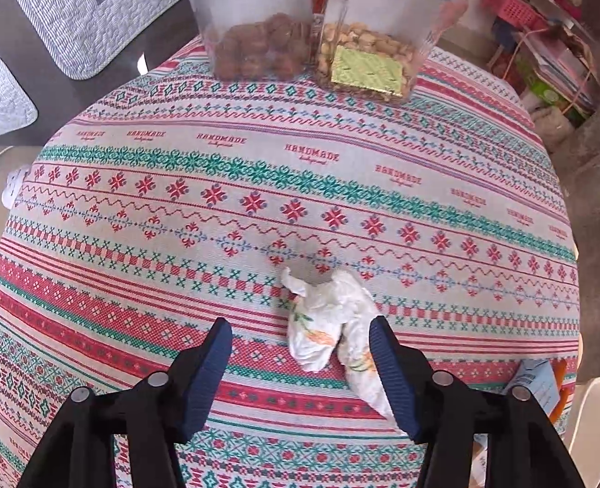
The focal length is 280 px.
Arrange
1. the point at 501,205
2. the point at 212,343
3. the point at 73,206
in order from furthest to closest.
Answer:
1. the point at 501,205
2. the point at 73,206
3. the point at 212,343

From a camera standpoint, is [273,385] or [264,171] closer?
[273,385]

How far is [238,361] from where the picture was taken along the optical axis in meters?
0.16

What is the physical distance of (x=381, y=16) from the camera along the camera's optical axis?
0.496ft

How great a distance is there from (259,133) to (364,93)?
10.3cm

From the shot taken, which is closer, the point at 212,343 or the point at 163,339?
the point at 212,343

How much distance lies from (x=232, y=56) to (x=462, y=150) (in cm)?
22.6

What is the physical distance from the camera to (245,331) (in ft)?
0.54

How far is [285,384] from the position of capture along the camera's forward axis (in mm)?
157

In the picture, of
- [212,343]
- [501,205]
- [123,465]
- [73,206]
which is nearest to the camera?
[212,343]

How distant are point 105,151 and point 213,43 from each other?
0.13 metres

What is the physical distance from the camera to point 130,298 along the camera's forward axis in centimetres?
16.2

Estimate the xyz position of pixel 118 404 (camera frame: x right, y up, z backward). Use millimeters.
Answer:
(-52, -45, -60)

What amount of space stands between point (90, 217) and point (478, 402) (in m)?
0.25

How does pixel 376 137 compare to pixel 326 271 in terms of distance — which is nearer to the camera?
pixel 326 271

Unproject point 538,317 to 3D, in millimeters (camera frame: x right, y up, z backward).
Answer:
(220, -65, -185)

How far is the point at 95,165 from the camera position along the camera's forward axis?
19.0 centimetres

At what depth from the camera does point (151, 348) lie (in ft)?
0.50

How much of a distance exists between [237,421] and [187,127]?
0.723 ft

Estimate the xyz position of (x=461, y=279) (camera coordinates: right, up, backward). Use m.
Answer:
(0.123, -0.026, -0.189)

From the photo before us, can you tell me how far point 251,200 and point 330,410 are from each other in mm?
148

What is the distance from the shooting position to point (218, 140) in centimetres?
20.4

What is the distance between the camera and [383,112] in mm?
228
